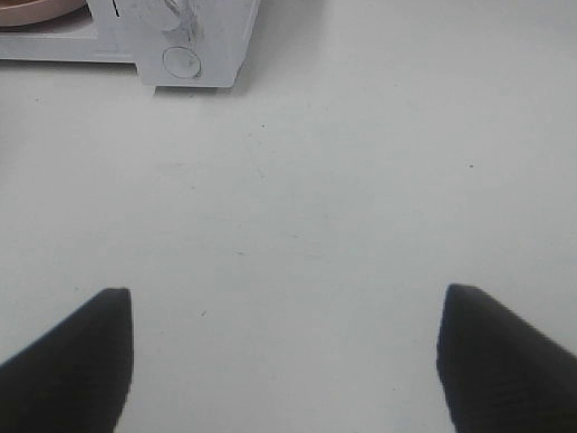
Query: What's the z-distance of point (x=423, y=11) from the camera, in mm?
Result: roughly 617mm
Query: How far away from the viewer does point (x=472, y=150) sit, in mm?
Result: roughly 483mm
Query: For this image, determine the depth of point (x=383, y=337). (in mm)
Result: roughly 379mm
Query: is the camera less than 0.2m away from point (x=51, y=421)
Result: yes
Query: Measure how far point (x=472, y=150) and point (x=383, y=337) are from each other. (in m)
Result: roughly 0.198m
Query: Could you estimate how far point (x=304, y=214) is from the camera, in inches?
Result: roughly 17.6in
